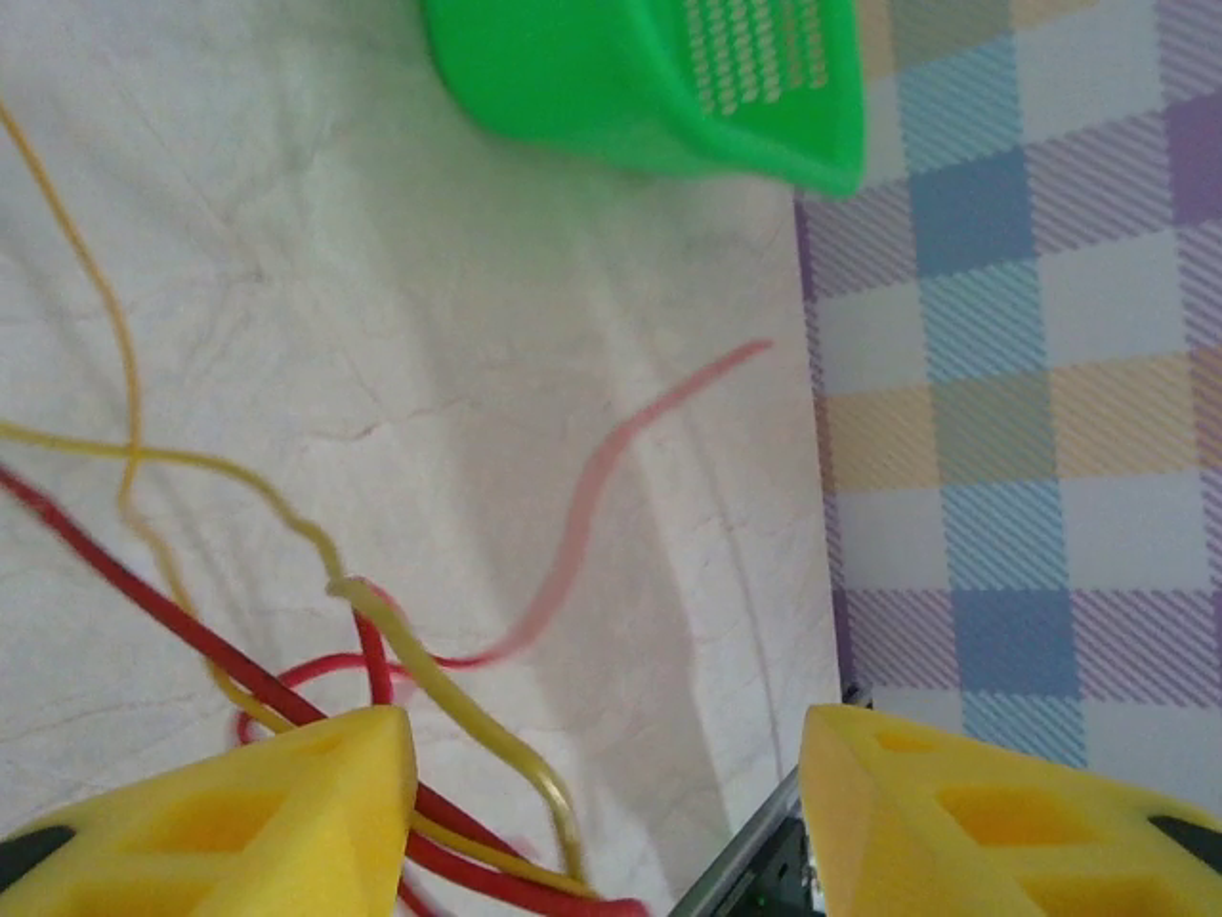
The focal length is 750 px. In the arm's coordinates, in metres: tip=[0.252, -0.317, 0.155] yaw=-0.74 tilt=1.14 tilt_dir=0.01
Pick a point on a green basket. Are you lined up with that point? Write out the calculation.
Green basket: pixel (680, 86)
Going straight down, the gripper lands at: (82, 694)
Error right in the image ≈ 0.087 m
Error up in the image ≈ 0.165 m
Image right, in the arm's axes = (cos(yaw), sin(yaw)) = (cos(-0.74), sin(-0.74)) = (0.738, -0.674)
Image up, in the arm's axes = (-sin(yaw), cos(yaw)) = (0.674, 0.738)
Move = error right × image right + error up × image up = 0.087 × (0.738, -0.674) + 0.165 × (0.674, 0.738) = (0.175, 0.063) m
New position = tip + move = (0.252, -0.317) + (0.175, 0.063) = (0.427, -0.254) m
Distance to move = √(0.175² + 0.063²) = 0.186 m
Lined up (within 0.02 m)? 0.186 ≥ 0.02, so no
